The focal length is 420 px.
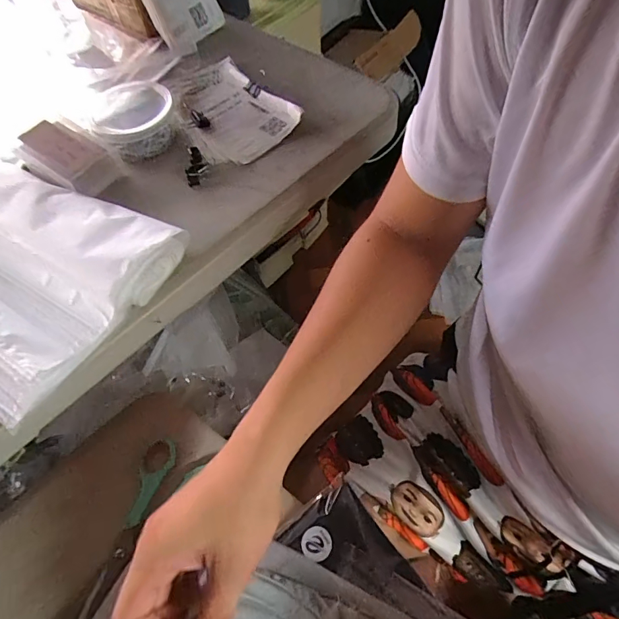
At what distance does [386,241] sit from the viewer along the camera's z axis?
0.327m

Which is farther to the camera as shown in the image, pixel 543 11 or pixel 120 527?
pixel 120 527

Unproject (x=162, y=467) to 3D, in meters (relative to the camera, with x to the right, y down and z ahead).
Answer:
(-0.129, 0.138, 0.363)

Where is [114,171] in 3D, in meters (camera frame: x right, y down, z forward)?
(-0.204, -0.144, 0.434)

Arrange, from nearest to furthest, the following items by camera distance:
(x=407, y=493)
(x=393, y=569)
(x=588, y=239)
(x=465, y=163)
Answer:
(x=588, y=239) → (x=465, y=163) → (x=393, y=569) → (x=407, y=493)

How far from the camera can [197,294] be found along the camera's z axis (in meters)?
0.400

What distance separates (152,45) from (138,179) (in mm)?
242

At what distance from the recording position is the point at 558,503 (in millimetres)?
355

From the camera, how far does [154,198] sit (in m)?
0.430

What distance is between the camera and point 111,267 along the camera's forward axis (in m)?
0.346

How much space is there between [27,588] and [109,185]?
360mm

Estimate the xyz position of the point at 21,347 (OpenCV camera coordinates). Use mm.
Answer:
(-223, 29, 322)

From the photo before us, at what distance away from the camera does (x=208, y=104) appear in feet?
1.703

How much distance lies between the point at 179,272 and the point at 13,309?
13.8cm

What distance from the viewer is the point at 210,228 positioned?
0.408 m

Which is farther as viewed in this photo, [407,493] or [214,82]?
[214,82]

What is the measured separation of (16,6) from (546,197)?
984 millimetres

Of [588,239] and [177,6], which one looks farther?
[177,6]

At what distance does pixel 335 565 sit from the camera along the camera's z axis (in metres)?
0.312

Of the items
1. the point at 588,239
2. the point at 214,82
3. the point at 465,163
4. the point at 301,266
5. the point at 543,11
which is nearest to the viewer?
the point at 543,11

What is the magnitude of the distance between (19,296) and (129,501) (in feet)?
0.658

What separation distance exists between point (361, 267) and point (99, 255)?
0.722 feet

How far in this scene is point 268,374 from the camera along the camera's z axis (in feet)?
1.972
